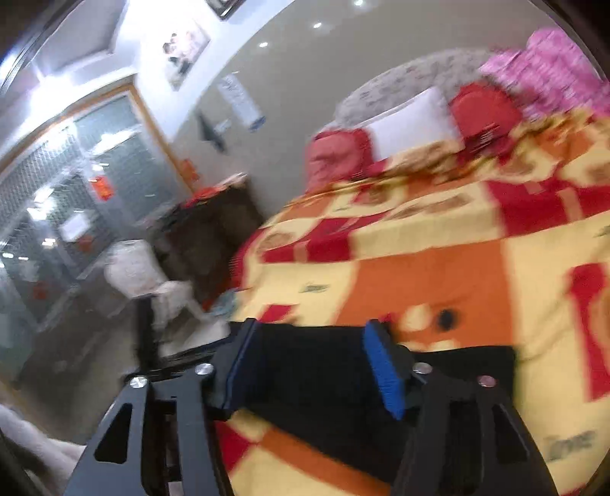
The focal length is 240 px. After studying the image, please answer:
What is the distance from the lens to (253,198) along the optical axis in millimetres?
2044

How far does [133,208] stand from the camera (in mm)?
1916

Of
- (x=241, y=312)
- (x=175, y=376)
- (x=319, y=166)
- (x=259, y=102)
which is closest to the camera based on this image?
(x=175, y=376)

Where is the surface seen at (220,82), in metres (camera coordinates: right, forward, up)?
(-0.699, 1.350, 1.414)

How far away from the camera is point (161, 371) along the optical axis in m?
0.18

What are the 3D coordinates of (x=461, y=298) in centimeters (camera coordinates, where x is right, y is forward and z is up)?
(17.9, 23.3, -4.3)

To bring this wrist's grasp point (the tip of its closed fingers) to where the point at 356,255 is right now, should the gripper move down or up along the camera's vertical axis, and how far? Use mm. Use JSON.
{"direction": "up", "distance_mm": 48}

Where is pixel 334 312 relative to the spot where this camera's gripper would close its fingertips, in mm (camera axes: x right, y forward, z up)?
(36, 216, -39)

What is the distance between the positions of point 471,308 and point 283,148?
5.370 feet

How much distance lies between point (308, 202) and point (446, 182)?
56.4 centimetres

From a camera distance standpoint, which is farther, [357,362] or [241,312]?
[241,312]

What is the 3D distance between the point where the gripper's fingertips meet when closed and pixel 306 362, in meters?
0.16

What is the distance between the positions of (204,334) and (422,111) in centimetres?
194.4

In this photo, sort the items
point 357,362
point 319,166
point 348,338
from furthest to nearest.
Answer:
point 319,166 > point 348,338 > point 357,362

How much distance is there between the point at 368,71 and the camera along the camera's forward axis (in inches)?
35.66

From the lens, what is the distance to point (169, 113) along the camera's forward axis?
5.844ft

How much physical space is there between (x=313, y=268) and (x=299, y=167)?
4.375ft

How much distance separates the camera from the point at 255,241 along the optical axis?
0.89 m

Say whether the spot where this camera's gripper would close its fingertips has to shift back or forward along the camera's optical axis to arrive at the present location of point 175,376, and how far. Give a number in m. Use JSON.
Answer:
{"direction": "forward", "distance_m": 0.055}

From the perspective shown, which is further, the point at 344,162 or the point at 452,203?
the point at 344,162

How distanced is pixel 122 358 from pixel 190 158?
7.242ft

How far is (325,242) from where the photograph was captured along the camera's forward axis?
1.446 ft

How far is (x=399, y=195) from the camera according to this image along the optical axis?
2.372 ft

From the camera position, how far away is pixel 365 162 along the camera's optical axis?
82.3cm

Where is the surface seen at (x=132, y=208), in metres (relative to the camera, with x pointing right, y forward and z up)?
(-1.868, 1.904, 0.568)

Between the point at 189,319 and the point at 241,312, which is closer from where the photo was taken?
the point at 241,312

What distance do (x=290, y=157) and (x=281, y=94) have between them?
0.48 metres
